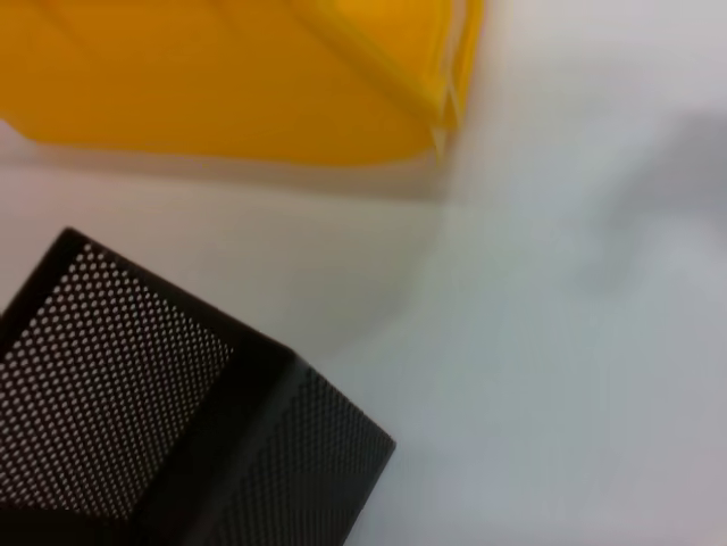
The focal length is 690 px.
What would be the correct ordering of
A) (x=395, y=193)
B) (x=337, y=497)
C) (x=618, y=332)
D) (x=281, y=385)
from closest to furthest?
1. (x=281, y=385)
2. (x=337, y=497)
3. (x=618, y=332)
4. (x=395, y=193)

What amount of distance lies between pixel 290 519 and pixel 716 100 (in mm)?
214

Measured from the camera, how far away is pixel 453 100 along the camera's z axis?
232mm

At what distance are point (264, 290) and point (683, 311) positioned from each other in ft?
0.501

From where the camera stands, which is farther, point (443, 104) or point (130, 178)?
point (130, 178)

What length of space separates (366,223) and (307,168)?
39 mm

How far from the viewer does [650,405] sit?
22.6cm

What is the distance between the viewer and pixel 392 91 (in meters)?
0.219

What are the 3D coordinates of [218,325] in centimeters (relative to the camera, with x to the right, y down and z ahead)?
(-3.2, 1.1, 15.9)

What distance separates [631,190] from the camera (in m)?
0.255

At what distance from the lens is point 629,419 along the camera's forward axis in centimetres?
22.6

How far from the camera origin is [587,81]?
277 millimetres

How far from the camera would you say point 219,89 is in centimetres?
24.4

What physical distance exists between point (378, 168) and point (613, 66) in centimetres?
10.1

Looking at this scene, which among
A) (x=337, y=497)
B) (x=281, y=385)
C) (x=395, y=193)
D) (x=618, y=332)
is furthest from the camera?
(x=395, y=193)

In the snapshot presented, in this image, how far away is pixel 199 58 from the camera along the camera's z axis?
0.227 m

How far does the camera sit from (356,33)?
19.6 centimetres

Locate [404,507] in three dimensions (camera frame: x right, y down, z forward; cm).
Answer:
(1.6, 7.7, 23.2)

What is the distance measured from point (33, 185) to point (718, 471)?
1.000 ft

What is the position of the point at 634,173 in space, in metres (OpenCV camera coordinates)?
(0.103, -0.038, 0.258)

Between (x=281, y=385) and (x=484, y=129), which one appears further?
(x=484, y=129)

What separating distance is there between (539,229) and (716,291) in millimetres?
62

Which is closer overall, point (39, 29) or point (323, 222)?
point (39, 29)
